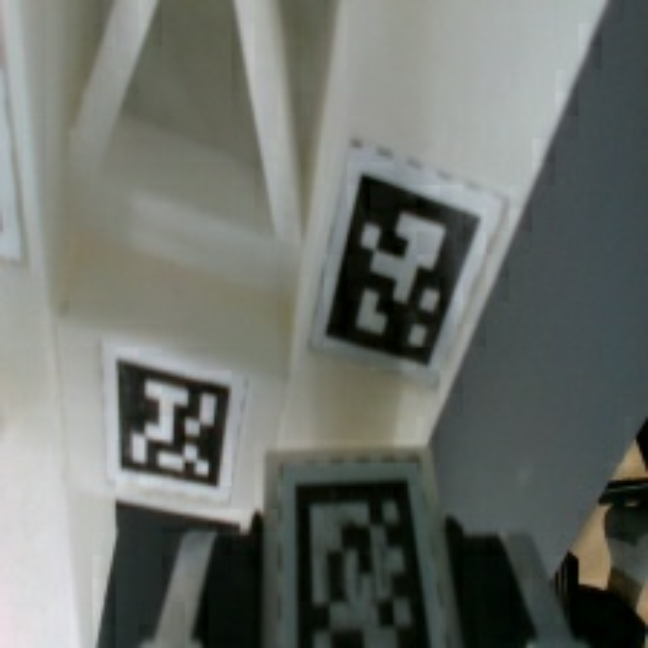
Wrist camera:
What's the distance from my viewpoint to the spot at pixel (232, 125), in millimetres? 90 millimetres or so.
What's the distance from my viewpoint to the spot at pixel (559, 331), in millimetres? 234 millimetres or so.
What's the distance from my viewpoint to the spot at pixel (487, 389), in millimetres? 252 millimetres or so.
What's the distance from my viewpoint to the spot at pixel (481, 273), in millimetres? 81 millimetres or so.
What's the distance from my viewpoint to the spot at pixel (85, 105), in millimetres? 77 millimetres or so.
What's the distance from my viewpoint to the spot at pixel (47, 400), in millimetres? 90 millimetres or so.
